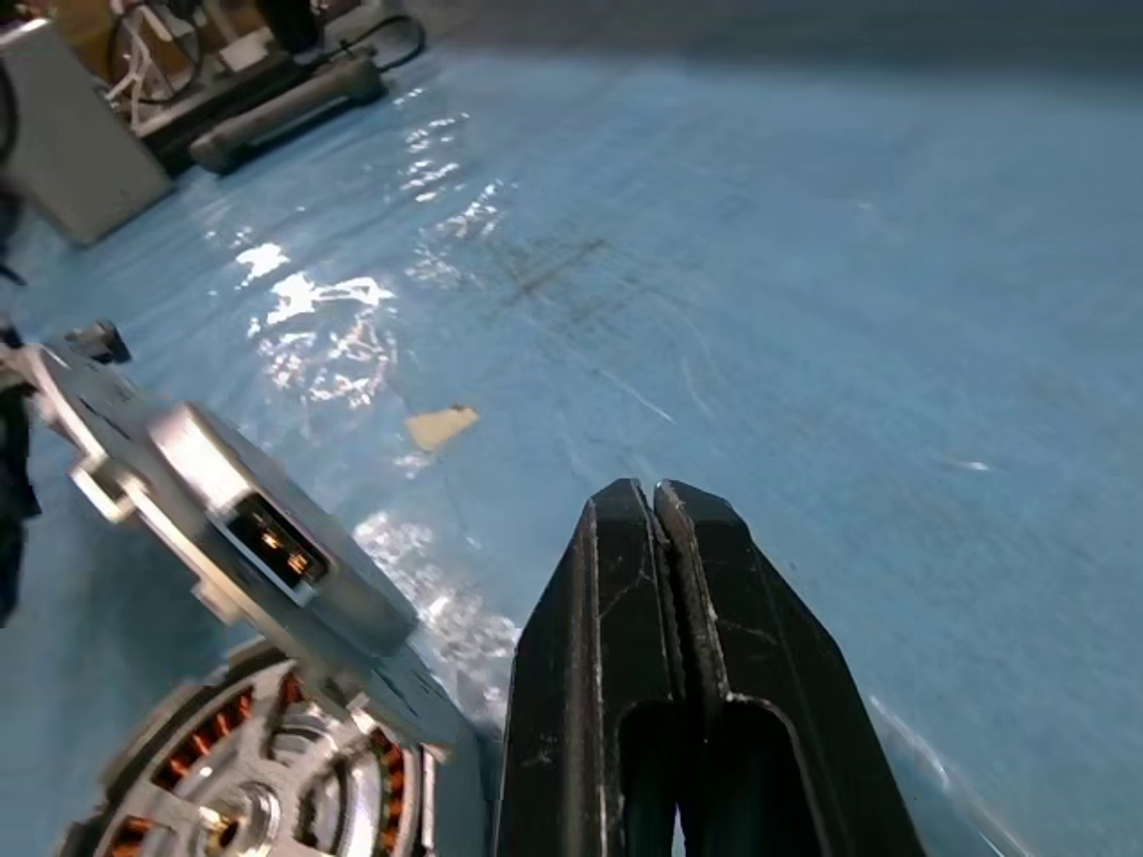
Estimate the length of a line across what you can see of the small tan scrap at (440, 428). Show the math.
Real size ≈ 2.8 cm
Edge pixels: (411, 438), (477, 416)
Apparent size = sqrt((477 - 411)^2 + (438 - 416)^2) = 70 px
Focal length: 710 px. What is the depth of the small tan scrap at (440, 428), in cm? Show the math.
Depth = focal length * real size / apparent size = 710 * 2.8 / 70 = 28.4 cm
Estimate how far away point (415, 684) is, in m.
0.134
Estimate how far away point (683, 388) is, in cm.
23.3
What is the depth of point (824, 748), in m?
0.058
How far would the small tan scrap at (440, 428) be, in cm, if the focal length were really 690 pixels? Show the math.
Depth = focal length * real size / apparent size = 690 * 2.8 / 70 = 27.6 cm
